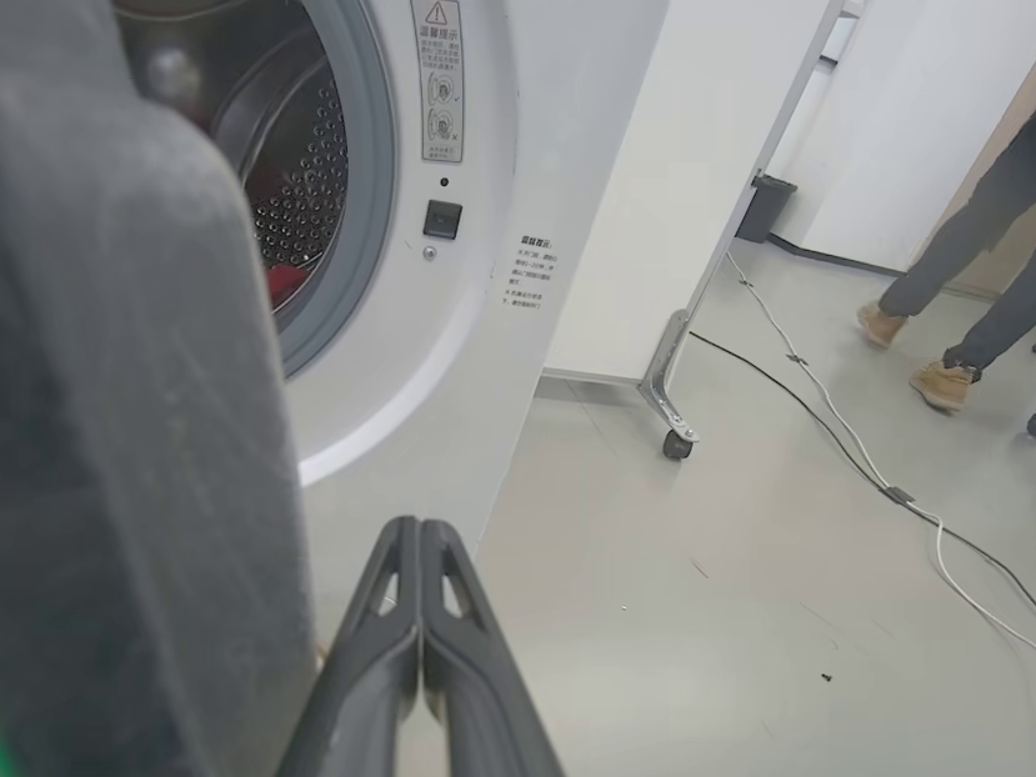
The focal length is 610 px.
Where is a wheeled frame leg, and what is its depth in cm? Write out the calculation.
Location: (681, 439)
Edges: (662, 335), (671, 457)
Size in pixels = √((671 - 662)² + (457 - 335)²) = 122 px
True size ≈ 24.1 cm
Depth = focal length · true size / size in pixels = 610 · 24.1 / 122 = 120.5 cm
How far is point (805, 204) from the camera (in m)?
2.751
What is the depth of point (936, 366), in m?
1.813
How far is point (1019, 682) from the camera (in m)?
0.855
